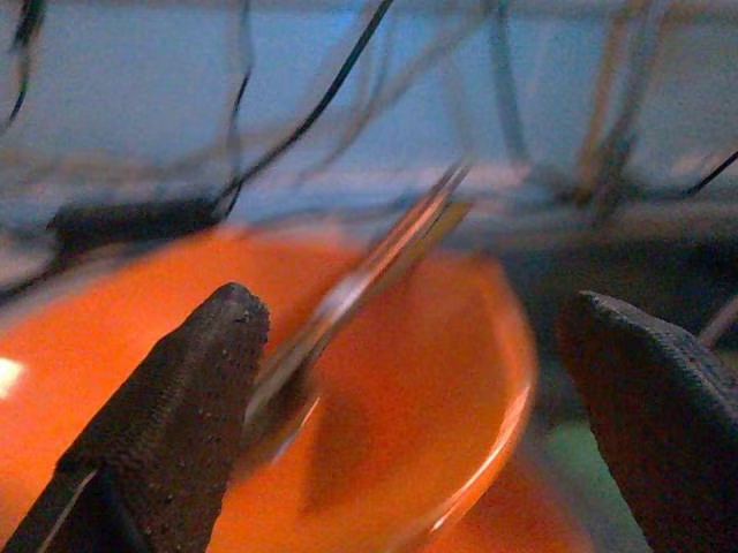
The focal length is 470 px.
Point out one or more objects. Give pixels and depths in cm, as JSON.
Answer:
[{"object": "blurred chopsticks", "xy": [381, 265], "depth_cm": 22.8}]

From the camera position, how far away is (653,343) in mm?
72

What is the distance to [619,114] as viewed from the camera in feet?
1.53

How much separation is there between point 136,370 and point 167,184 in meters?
0.42

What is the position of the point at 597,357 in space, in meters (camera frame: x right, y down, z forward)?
(0.041, 0.014, 0.085)

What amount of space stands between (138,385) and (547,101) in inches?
20.00

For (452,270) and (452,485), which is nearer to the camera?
(452,485)

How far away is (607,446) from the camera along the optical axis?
0.08 m

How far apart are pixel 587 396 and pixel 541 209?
1.507 ft

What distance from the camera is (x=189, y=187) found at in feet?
1.47

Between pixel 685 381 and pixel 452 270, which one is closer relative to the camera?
pixel 685 381

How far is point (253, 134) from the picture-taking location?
0.43m

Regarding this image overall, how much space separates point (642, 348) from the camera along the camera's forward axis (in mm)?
73

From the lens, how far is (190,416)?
0.07 m

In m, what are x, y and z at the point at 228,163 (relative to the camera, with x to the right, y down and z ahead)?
(-0.138, -0.112, 0.440)

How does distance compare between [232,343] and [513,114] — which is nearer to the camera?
[232,343]

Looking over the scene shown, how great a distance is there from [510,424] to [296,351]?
0.10 metres

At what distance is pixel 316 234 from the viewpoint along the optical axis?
1.445 ft
